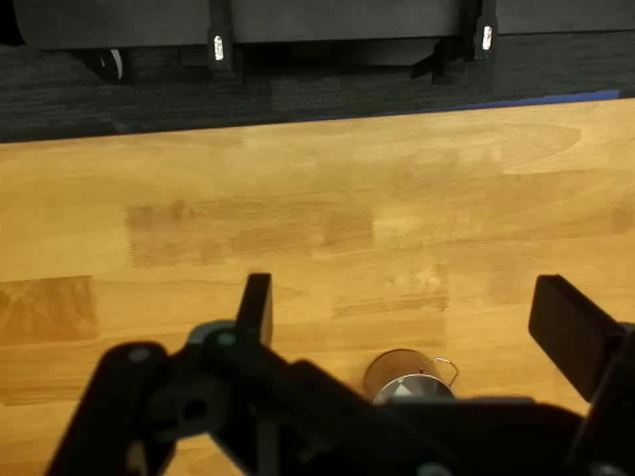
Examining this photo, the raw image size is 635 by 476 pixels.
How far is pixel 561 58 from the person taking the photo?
4.263 ft

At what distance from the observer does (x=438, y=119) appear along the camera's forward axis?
0.51 m

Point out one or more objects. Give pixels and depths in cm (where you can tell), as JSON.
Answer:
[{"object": "thin wire handle", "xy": [452, 365]}, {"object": "small round silver metal pot", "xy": [401, 371], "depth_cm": 53.4}, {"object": "honey-brown wooden table", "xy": [282, 178], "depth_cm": 52.2}, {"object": "narrow blue strip", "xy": [573, 98]}]

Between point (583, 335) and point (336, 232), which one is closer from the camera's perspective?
point (583, 335)

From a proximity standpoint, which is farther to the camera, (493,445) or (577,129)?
(577,129)

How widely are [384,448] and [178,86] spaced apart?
131.3cm

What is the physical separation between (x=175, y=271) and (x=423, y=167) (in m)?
0.30

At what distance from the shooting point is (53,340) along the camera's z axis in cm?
55.7

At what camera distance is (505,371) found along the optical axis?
1.908ft

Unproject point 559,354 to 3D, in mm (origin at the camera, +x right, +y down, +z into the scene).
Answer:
(71, 34, 143)

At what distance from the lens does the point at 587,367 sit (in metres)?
0.13

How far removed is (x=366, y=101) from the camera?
1.29 m

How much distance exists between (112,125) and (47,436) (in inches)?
35.35

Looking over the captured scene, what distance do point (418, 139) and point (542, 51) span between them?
1.00 m

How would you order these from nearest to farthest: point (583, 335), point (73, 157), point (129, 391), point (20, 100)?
point (129, 391)
point (583, 335)
point (73, 157)
point (20, 100)

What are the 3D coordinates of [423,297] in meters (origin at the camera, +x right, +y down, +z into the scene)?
(0.121, 0.068, 0.558)

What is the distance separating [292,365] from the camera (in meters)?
0.10

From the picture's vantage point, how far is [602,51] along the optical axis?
1.30 meters
